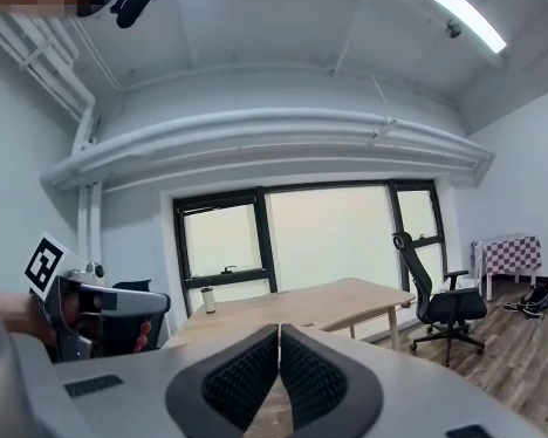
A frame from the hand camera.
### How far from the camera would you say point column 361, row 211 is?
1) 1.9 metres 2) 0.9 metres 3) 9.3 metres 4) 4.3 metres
1

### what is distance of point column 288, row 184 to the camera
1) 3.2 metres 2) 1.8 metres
2

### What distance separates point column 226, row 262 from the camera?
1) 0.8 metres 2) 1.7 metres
2

